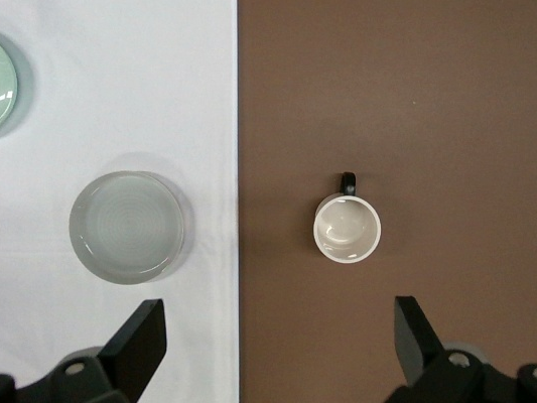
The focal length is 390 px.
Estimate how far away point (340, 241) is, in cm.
62.8
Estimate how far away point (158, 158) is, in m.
0.633
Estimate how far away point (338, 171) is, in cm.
63.1
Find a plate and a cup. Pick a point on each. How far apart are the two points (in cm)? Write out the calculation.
Plate: pixel (125, 226), depth ≈ 63.3 cm
Cup: pixel (347, 222), depth ≈ 62.7 cm
Difference in the image plane ≈ 36.0 cm
Depth difference = 63.3 - 62.7 = 0.6 cm
Distance = √(difference in the image plane² + depth difference²) = √(36.0² + 0.6²) = 36.0 cm
